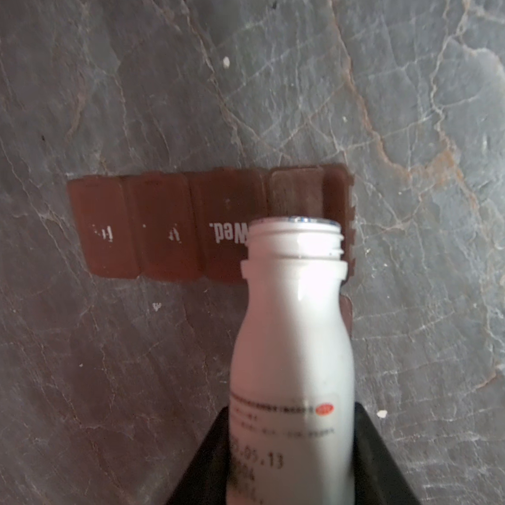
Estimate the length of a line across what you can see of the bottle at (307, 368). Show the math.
Real size: about 3.1 cm
Endpoints: (231, 368), (353, 368)
Size in the image = 353 - 231 = 122 px
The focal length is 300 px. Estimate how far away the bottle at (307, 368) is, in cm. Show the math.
Depth = focal length * real size / size in the image = 300 * 3.1 / 122 = 7.6 cm
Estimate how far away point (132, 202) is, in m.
0.12
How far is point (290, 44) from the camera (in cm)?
10.6
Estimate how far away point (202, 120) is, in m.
0.12
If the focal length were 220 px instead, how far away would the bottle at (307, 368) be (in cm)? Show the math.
Depth = focal length * real size / size in the image = 220 * 3.1 / 122 = 5.6 cm
